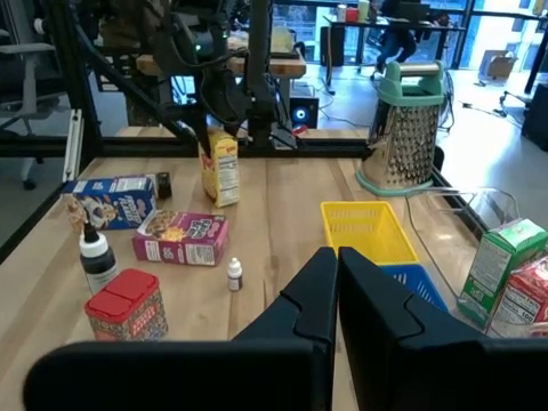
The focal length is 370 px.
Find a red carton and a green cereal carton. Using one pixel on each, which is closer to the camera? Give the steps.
Red carton: at (123, 309), depth ≈ 35.5 cm
Green cereal carton: at (514, 243), depth ≈ 40.5 cm
Compare the depths: 35.5 < 40.5
Closer to the camera: red carton
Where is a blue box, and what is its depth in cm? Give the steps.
Location: (113, 200)
Edges: (108, 179), (111, 229)
Size in pixels = √((111 - 108)² + (229 - 179)²) = 50 px
True size ≈ 7.9 cm
Distance from the camera = focal length · true size / size in pixels = 370 · 7.9 / 50 = 58.5 cm
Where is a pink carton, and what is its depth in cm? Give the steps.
Location: (182, 238)
Edges: (138, 234), (226, 242)
Size in pixels = √((226 - 138)² + (242 - 234)²) = 88 px
True size ≈ 12.3 cm
Distance from the camera = focal length · true size / size in pixels = 370 · 12.3 / 88 = 51.7 cm
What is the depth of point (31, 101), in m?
2.185
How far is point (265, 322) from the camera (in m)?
0.064
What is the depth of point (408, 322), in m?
0.062
